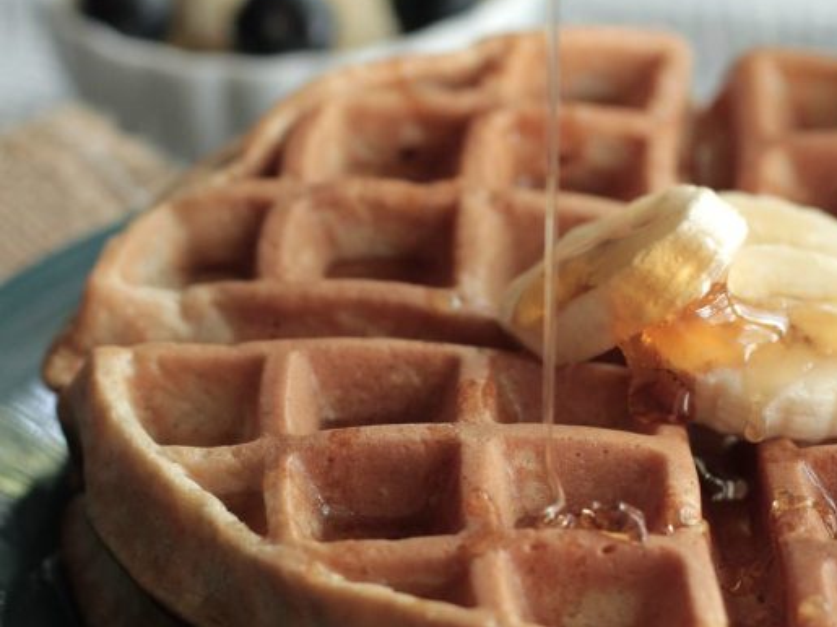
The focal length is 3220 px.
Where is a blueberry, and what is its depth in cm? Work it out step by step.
Location: (285, 18)
Edge pixels: (234, 23), (333, 13)
Size in pixels = √((333 − 234)² + (23 − 13)²) = 100 px
True size ≈ 2.0 cm
Distance = focal length × true size / size in pixels = 3220 × 2.0 / 100 = 64.4 cm
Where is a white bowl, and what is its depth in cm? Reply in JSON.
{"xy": [252, 85], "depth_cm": 65.3}
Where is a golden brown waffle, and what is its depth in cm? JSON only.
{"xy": [426, 543], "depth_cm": 43.0}
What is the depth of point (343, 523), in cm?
44.5
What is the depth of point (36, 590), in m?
0.468
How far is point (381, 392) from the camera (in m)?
0.463
